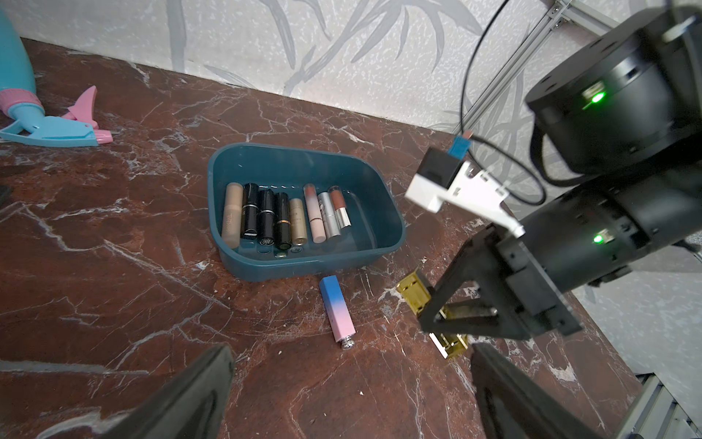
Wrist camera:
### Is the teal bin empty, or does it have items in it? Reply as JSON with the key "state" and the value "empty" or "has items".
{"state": "has items"}

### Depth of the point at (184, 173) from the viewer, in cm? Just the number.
32.9

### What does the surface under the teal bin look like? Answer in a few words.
Reddish-brown marble with pale veins

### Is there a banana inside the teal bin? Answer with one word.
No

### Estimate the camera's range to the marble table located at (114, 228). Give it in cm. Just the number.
25.9

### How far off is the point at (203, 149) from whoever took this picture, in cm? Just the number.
36.4

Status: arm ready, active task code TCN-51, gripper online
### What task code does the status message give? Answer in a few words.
TCN-51

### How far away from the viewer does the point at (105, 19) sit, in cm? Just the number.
38.2

